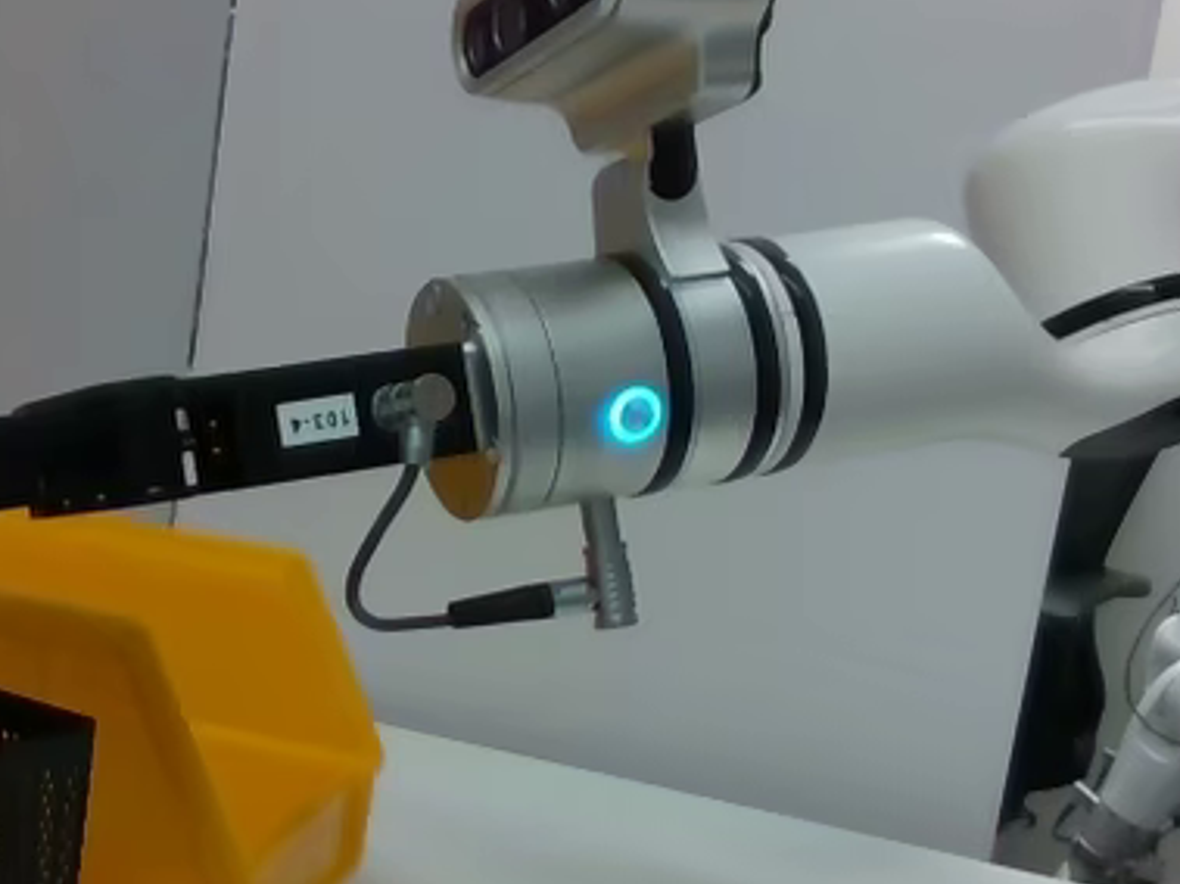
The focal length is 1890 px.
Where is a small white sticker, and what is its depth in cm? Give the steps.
Pixel: (319, 409)
Opposite edges: (277, 427), (357, 414)
Size in the image = √((357 - 277)² + (427 - 414)²) = 81 px
Actual size ≈ 1.7 cm
Distance from the camera = focal length × actual size / size in the image = 1890 × 1.7 / 81 = 39.7 cm
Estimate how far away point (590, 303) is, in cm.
41.3
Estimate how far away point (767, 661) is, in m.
0.856
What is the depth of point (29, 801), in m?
0.396
